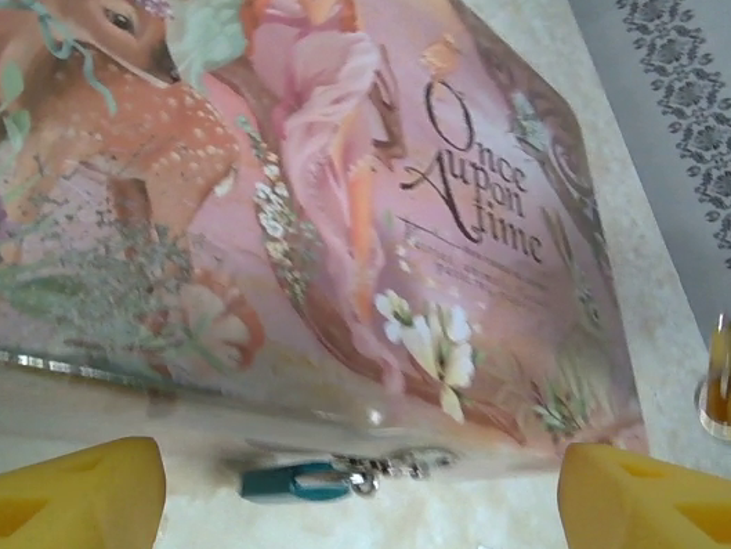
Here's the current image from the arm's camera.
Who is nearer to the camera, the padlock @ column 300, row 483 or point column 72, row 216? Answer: point column 72, row 216
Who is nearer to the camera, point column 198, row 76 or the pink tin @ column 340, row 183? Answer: point column 198, row 76
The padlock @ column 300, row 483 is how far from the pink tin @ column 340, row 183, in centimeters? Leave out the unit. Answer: 8.3
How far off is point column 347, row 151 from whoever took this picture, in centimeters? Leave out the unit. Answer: 13.9
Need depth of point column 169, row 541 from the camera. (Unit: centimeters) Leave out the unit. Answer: 16.0
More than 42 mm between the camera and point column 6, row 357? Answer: Yes.
